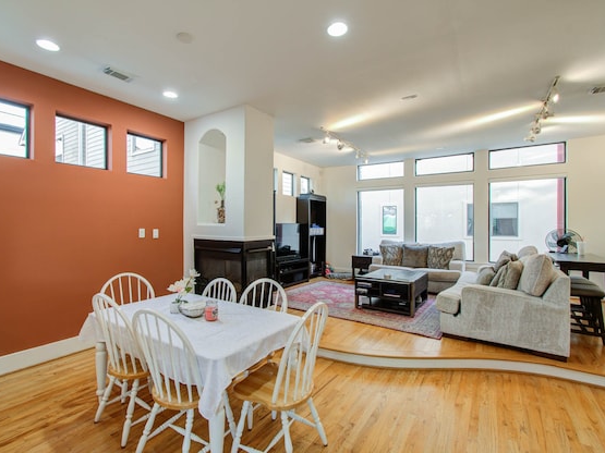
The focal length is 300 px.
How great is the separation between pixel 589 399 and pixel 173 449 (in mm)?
3297

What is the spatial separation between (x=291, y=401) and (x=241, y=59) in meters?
2.84

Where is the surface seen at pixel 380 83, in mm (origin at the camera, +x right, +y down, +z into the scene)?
(846, -1568, 3343)

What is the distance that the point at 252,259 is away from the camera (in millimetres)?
4012

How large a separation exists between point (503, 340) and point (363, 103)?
314cm

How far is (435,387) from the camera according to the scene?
2762 mm

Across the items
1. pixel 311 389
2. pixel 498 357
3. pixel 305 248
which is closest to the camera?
pixel 311 389

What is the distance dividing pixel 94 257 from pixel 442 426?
12.3 feet

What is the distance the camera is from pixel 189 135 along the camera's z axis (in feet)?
14.5

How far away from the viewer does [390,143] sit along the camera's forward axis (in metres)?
5.79

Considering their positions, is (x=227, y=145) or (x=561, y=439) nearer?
(x=561, y=439)

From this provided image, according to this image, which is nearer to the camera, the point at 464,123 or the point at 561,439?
the point at 561,439

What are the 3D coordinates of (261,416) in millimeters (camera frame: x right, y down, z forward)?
(-319, 1432, 2246)

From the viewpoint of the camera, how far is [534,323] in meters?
3.18

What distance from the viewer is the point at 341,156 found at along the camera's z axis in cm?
686

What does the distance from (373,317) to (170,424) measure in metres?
3.00

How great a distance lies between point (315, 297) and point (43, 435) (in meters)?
3.94

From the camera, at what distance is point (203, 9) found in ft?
6.96

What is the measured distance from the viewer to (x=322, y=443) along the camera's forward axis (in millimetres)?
1961

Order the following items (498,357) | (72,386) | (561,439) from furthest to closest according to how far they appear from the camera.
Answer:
(498,357) → (72,386) → (561,439)

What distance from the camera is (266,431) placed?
207 cm

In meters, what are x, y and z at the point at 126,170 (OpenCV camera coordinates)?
(-2.24, -0.71, 3.68)

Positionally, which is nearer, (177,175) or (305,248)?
(177,175)
